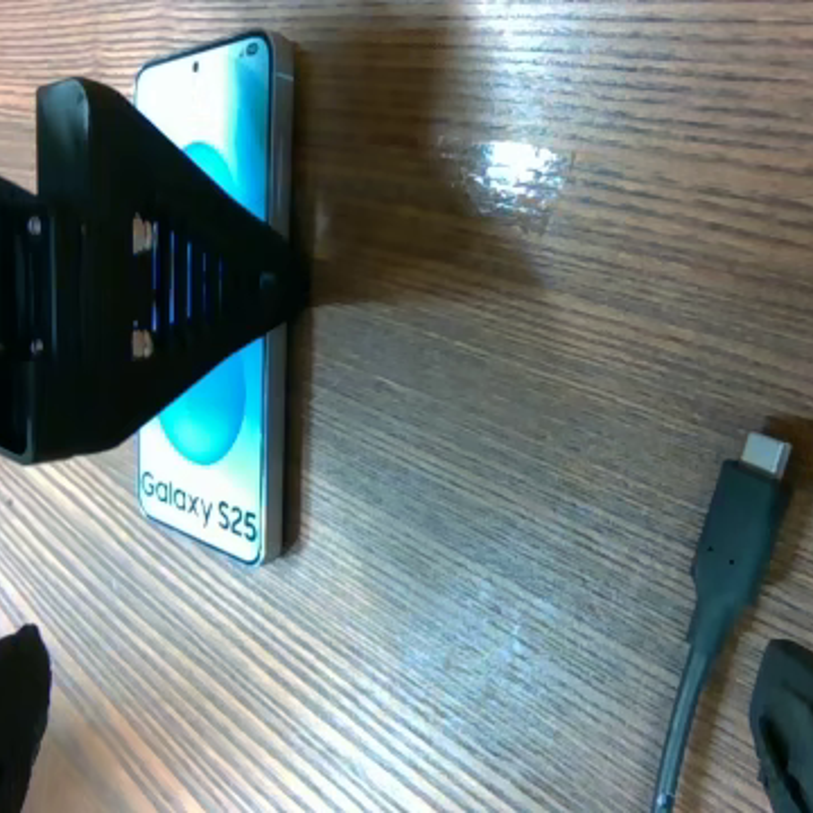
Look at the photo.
Prompt: my fingertips and the phone near (211,91), less than 4 in apart? Reply YES or NO.
Response: NO.

